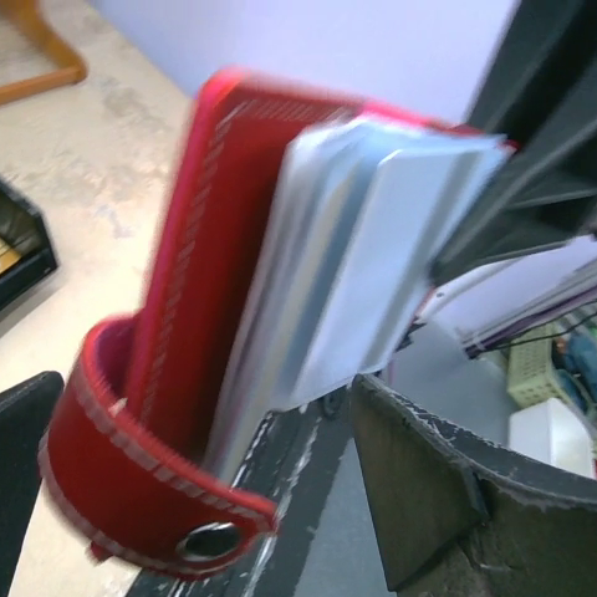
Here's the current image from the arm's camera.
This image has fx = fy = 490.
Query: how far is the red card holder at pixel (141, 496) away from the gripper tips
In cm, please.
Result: roughly 6.0 cm
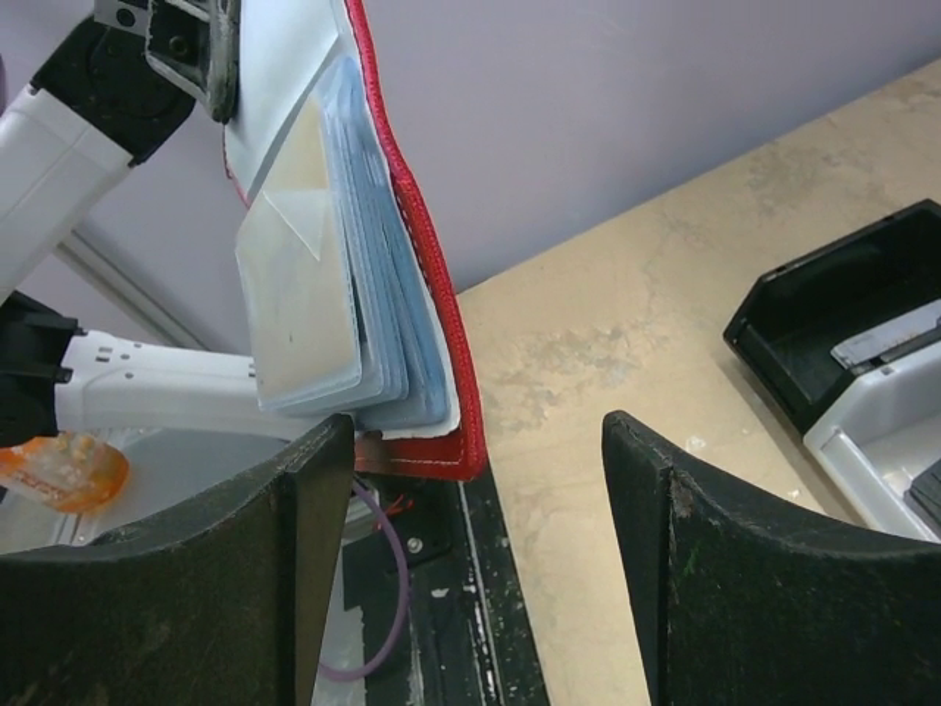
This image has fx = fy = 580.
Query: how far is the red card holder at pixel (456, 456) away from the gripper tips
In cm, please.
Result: roughly 2.8 cm
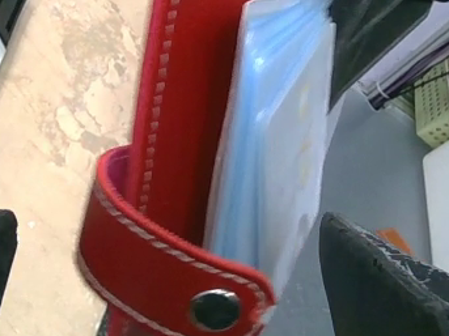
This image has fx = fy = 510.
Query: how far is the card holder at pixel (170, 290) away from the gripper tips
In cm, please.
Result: roughly 5.4 cm
